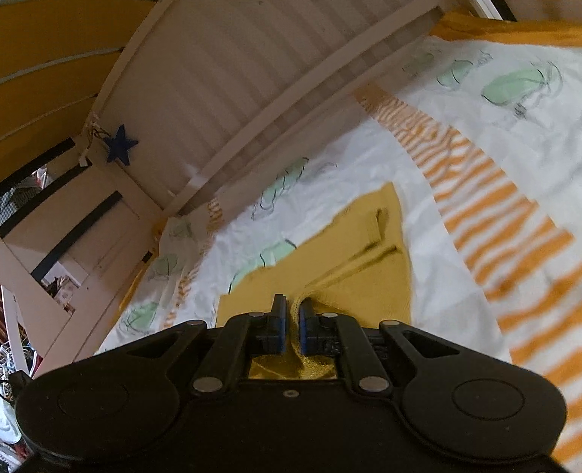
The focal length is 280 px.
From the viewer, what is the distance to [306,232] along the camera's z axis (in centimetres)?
51.4

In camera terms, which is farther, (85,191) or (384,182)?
(85,191)

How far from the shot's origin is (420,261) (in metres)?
0.271

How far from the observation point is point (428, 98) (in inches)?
20.71

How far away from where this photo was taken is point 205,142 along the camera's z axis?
4.121 feet

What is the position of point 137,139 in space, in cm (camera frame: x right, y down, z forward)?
(-82.3, -52.2, 128.5)

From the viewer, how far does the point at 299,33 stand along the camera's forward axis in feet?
2.991

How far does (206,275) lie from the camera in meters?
0.812

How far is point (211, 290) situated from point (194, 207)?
84.4cm

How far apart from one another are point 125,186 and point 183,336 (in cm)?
161.0

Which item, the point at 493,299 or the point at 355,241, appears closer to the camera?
the point at 493,299

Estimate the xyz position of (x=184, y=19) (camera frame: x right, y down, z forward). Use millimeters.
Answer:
(-475, -964, 905)

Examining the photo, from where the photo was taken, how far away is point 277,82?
1051mm

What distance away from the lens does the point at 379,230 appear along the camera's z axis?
0.352 meters

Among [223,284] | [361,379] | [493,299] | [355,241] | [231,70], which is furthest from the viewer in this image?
[231,70]

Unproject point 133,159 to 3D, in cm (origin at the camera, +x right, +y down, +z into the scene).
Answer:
(-88.3, -42.9, 136.0)

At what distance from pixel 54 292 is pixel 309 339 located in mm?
1366

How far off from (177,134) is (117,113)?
0.409 m

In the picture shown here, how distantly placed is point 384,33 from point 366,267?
969mm

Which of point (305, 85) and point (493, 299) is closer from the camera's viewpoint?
point (493, 299)

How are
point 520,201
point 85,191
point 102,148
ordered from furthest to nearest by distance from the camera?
point 102,148, point 85,191, point 520,201

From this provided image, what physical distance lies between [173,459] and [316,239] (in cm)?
43.6

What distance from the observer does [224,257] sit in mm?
807
